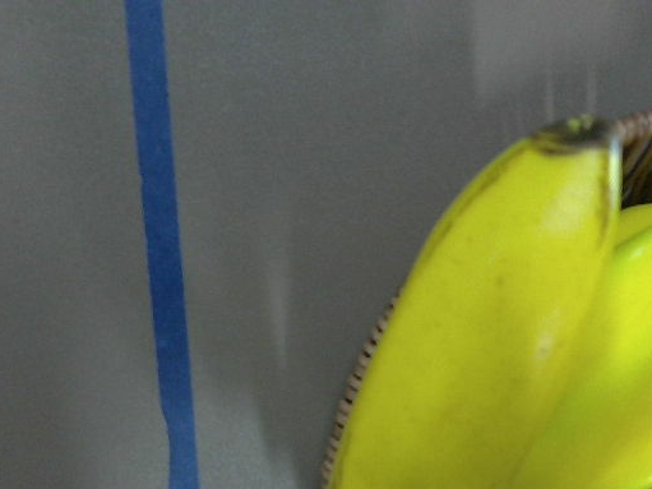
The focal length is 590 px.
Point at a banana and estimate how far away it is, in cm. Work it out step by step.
Location: (467, 370)
Edge pixels: (383, 337), (554, 407)
Size in the image = sqrt((554 - 383)**2 + (407 - 337)**2) = 185 px
Actual size ~ 3.5 cm
Distance = focal length * actual size / size in the image = 590 * 3.5 / 185 = 11.2 cm
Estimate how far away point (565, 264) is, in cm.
10.0
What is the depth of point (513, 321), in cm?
10.2
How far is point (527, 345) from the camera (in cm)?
10.3
